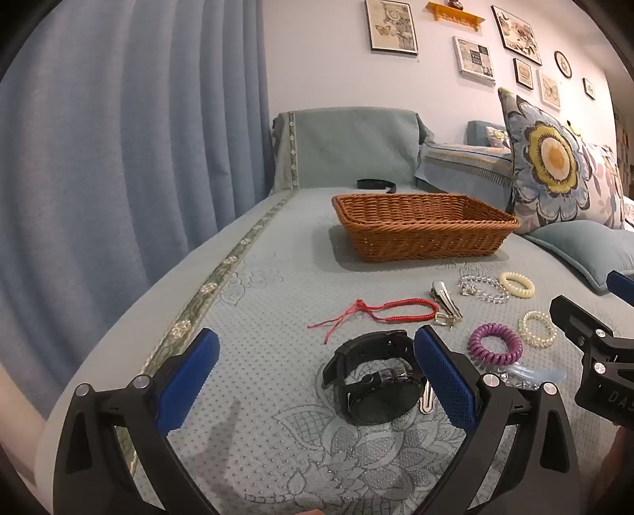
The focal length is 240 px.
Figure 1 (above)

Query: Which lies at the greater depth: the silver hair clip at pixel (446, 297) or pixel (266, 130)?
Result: pixel (266, 130)
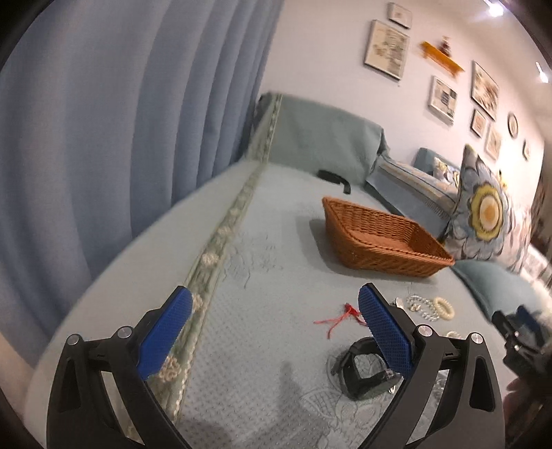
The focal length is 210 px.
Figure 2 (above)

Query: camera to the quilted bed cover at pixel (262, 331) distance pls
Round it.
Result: 0.20 m
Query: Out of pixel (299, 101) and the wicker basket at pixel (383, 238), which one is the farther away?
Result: pixel (299, 101)
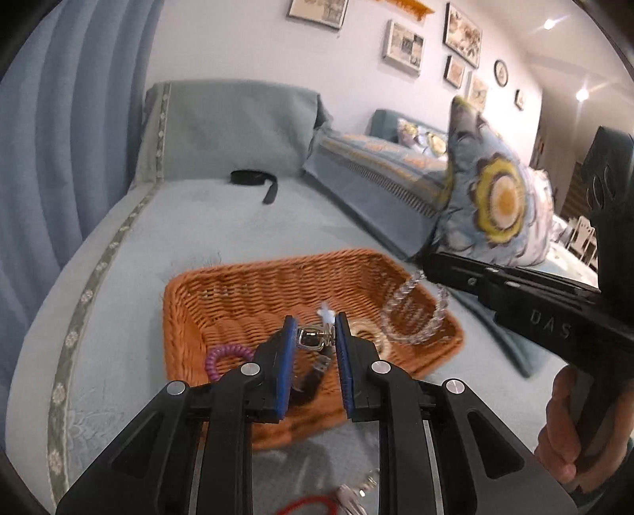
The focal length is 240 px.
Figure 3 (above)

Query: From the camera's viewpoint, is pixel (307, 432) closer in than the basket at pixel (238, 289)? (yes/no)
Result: yes
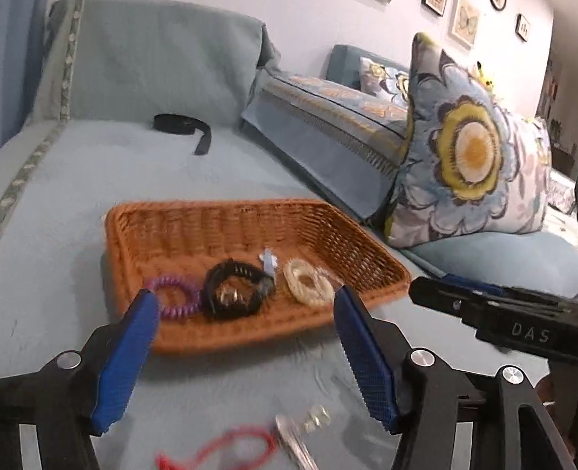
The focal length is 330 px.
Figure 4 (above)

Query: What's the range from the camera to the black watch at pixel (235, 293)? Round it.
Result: 0.29 m
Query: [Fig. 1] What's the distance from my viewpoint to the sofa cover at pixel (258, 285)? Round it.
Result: 0.30 m
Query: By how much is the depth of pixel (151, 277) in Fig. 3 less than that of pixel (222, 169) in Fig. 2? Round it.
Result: 0.60 m
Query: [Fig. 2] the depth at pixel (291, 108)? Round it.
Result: 1.14 m
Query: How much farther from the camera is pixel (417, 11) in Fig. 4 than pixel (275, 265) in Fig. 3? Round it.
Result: 1.18 m
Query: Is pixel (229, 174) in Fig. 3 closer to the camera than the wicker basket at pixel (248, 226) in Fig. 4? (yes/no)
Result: no
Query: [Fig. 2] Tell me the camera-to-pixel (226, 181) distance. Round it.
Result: 0.67 m
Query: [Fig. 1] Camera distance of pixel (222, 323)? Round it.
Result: 0.23 m
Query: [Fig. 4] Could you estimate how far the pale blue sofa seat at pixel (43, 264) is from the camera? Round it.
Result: 0.29 m
